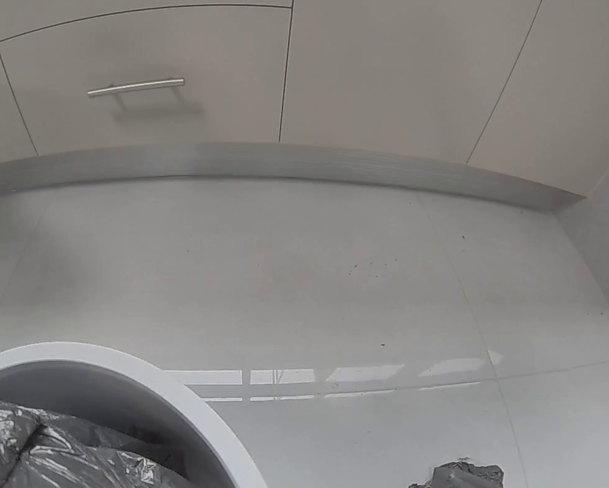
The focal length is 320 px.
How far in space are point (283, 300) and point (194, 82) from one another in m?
0.363

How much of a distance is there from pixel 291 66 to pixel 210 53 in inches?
4.76

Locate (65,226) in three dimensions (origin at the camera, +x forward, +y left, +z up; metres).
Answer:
(0.519, 0.447, 0.053)

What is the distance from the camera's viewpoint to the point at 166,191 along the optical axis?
0.614 m

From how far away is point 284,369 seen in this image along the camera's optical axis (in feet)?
1.290

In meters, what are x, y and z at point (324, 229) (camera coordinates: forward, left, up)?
(0.595, -0.036, 0.028)

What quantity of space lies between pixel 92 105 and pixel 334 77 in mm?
390

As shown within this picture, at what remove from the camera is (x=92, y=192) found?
59.2 centimetres

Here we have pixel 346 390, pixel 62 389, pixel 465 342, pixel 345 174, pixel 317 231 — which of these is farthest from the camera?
pixel 345 174

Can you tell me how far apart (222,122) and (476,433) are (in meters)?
0.613

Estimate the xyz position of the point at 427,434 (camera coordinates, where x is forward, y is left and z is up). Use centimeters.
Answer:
(35.9, -16.8, -23.9)

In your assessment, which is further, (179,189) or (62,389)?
(179,189)

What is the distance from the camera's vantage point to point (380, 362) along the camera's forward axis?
1.388 ft

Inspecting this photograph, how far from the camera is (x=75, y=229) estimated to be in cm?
51.7

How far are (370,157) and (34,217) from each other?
69.2 centimetres

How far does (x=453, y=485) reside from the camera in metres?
0.069

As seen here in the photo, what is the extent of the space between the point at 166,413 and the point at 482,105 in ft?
2.149

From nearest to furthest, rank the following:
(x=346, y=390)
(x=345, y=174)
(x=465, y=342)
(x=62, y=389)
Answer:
(x=62, y=389) → (x=346, y=390) → (x=465, y=342) → (x=345, y=174)

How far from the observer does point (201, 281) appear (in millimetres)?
474

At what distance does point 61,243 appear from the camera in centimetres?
49.0

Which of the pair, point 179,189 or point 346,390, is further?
point 179,189

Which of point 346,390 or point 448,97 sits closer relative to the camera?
point 346,390

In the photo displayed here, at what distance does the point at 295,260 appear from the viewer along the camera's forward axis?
0.531 metres
